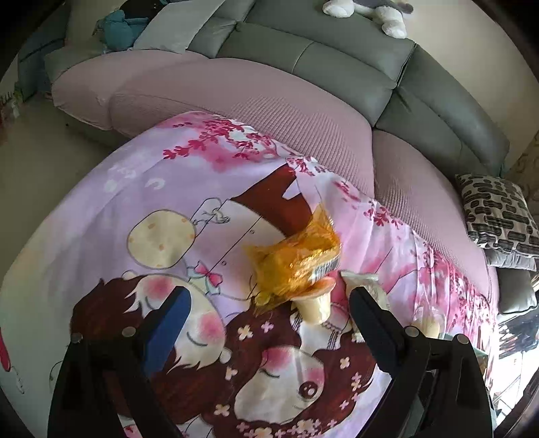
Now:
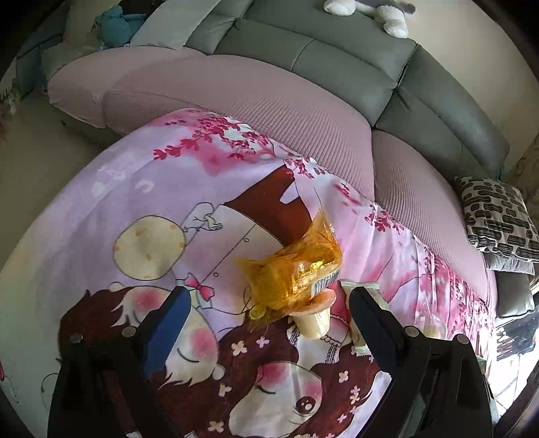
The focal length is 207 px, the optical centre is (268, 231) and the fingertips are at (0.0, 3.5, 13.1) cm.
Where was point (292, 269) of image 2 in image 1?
[294, 255]
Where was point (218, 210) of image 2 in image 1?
[225, 204]
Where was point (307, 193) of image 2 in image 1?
[308, 190]
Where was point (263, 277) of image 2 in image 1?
[268, 264]
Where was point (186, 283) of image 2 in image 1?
[196, 270]
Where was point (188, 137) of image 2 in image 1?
[195, 138]
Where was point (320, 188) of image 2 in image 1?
[321, 186]
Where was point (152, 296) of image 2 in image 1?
[164, 284]
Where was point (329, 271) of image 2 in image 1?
[329, 258]
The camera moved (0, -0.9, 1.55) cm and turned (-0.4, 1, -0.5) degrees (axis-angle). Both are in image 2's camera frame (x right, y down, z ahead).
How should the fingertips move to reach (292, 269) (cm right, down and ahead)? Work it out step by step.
Same point in image 1: (294, 255)
Lens distortion: small
Corrected for the turn = (294, 255) rotated by (0.4, -1, 0.5) degrees = (290, 254)
Disparity in y = 254 − 269 = -15 px
Pixels from centre = 254 − 231 = 23 px
Depth = (focal length × move down − pixels from centre × move ahead) ÷ disparity = (207 × (-0.9) − 23 × 1.55) ÷ (-15) = (-186.3 − 35.65) ÷ (-15) = -221.95 ÷ (-15) = 14.8 cm
Right of the camera = (x − centre x) × depth ÷ focal length = (292 − 268) × 14.8 ÷ 207 = 1.7 cm
Down from the camera = (y − centre y) × depth ÷ focal length = (269 − 231) × 14.8 ÷ 207 = 2.7 cm
Offset = (right, down, depth) − fingertips = (1.7, 2.7, 14.8) − (0.0, 3.5, 13.1) = (1.7, -0.8, 1.7) cm
Is that point where the fingertips would close? no
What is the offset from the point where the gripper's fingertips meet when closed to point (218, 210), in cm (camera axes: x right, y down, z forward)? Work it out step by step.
Same point in image 1: (225, 204)
Lens distortion: small
Corrected for the turn = (225, 204) rotated by (0.4, -1, 0.5) degrees = (221, 202)
Disparity in y = 202 − 210 = -8 px, too small to triangulate
Depth by eye ≈ 19.8 cm
Right of the camera = (x − centre x) × depth ÷ focal length = (218 − 268) × 19.8 ÷ 207 = -4.8 cm
Down from the camera = (y − centre y) × depth ÷ focal length = (210 − 231) × 19.8 ÷ 207 = -2.0 cm
Offset = (right, down, depth) − fingertips = (-4.8, -2.0, 19.8) − (0.0, 3.5, 13.1) = (-4.8, -5.5, 6.7) cm
Is that point where the fingertips would close? no
